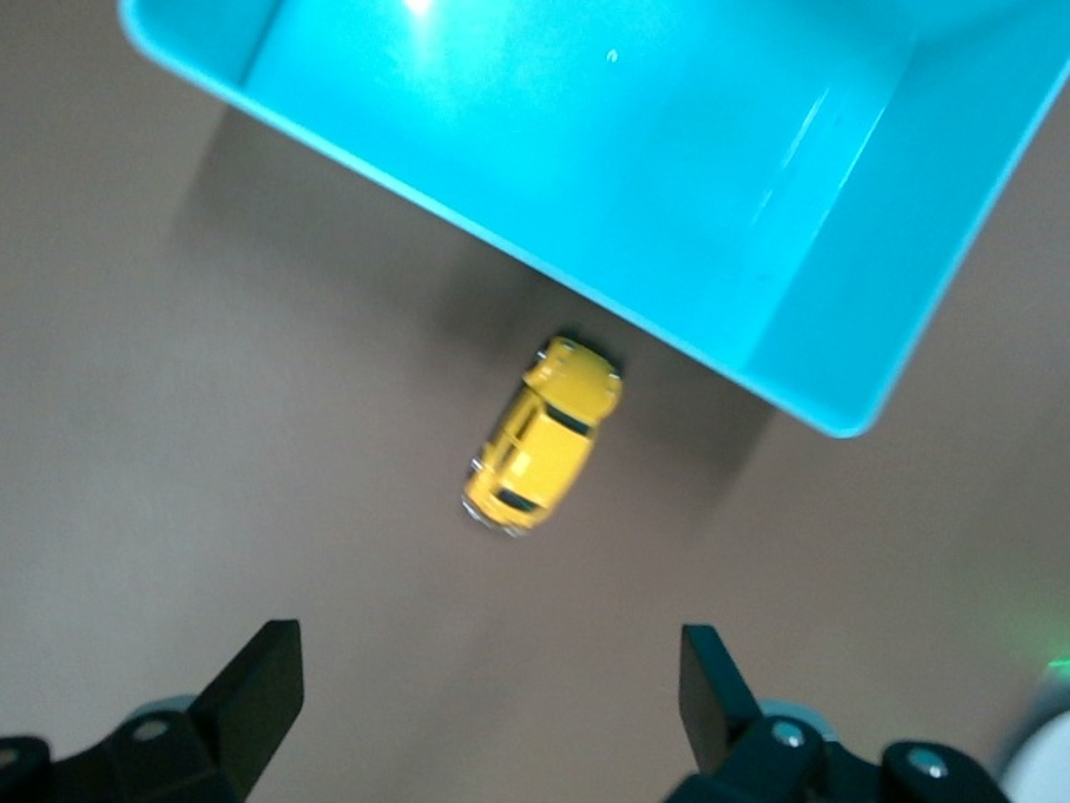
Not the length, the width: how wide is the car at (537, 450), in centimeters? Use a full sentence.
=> To grasp the car at (537, 450), the gripper must open about 5.2 centimeters.
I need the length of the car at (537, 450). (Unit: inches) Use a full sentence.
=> The estimate for the length of the car at (537, 450) is 4.5 inches.
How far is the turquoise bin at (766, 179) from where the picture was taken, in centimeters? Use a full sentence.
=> The turquoise bin at (766, 179) has a depth from the camera of 36.2 centimeters.
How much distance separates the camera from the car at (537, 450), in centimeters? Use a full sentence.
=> In camera coordinates, the car at (537, 450) has a depth of 33.7 centimeters.
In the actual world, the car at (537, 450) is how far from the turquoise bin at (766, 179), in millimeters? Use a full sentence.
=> The real-world distance between the car at (537, 450) and the turquoise bin at (766, 179) is approximately 199 millimeters.
